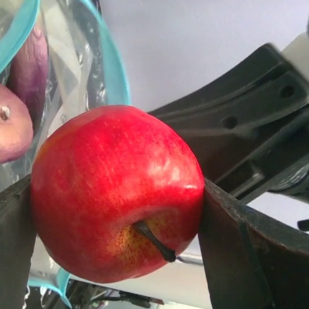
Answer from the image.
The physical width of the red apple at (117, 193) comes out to 0.07 m.
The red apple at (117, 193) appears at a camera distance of 0.10 m.
